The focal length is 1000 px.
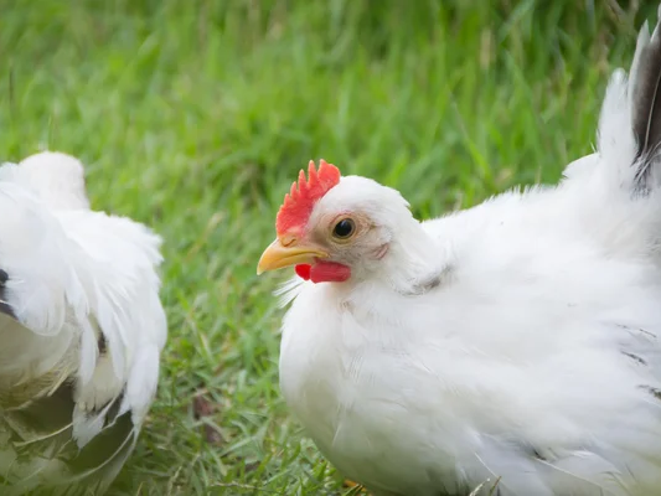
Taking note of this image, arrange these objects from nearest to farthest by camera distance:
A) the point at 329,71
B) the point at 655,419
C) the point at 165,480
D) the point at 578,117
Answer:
the point at 655,419 < the point at 165,480 < the point at 578,117 < the point at 329,71

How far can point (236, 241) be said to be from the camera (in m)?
3.82

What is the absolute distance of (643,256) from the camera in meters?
2.46

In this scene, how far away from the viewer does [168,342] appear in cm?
335

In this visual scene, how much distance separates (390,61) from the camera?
15.2 ft

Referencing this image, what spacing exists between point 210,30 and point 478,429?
10.5ft

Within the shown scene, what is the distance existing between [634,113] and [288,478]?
1378 mm

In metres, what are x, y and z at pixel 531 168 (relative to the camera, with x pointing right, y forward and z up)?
(0.78, 3.86, 0.31)

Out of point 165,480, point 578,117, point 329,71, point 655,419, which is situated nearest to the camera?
point 655,419

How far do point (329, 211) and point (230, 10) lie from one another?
9.17 ft

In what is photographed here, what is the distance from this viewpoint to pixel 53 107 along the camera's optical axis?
449 centimetres

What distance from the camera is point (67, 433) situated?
2462 mm

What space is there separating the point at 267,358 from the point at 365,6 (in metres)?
2.17

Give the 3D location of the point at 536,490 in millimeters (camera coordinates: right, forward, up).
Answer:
(467, 2257, -551)

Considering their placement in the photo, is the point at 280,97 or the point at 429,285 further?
the point at 280,97

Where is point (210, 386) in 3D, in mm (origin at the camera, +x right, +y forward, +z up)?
(-389, 3225, -447)

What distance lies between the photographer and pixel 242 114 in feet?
14.0

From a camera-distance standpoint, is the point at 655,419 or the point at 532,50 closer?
the point at 655,419

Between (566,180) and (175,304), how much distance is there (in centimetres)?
149

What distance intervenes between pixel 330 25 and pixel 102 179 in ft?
4.77

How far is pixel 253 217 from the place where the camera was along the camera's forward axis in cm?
394

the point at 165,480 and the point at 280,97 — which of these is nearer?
the point at 165,480

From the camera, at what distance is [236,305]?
3545mm
